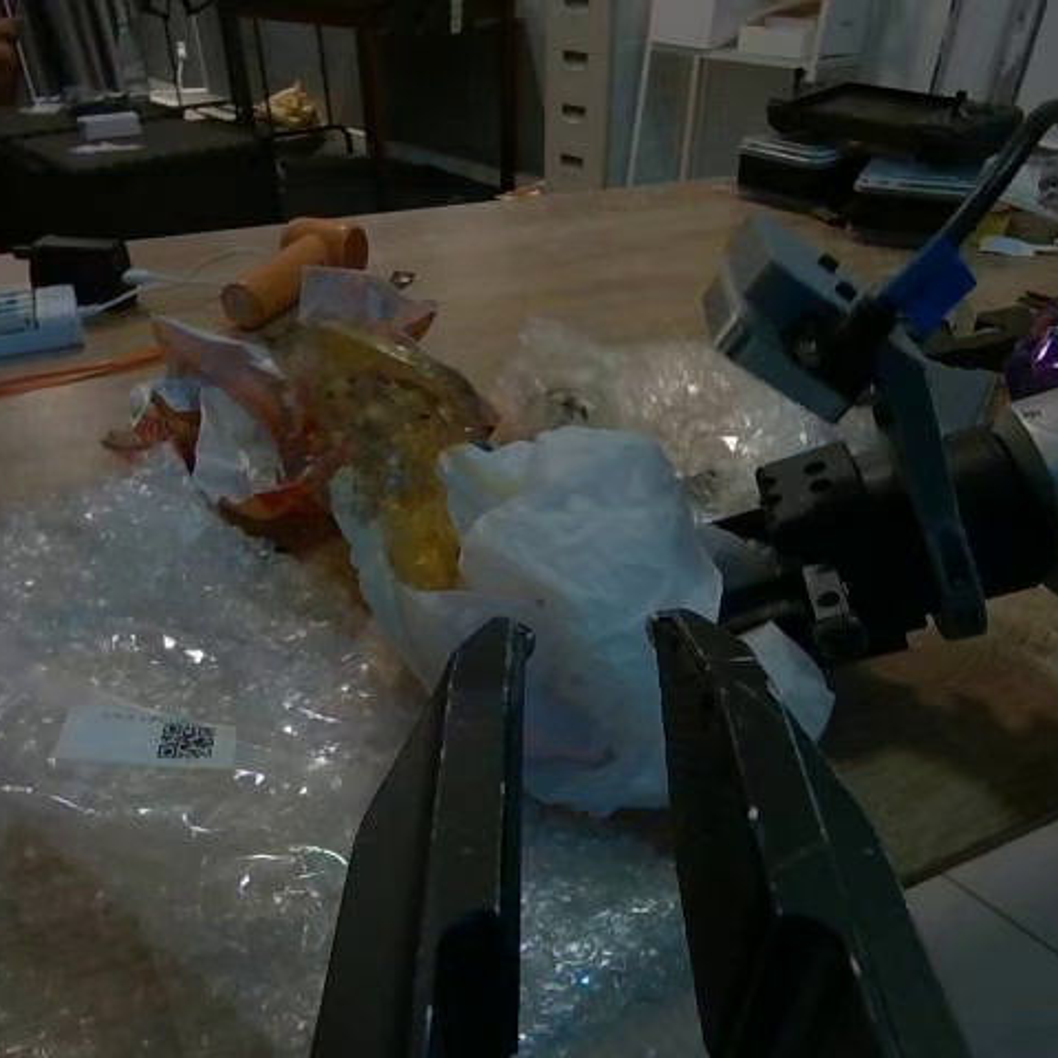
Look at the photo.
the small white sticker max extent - 4.4 centimeters
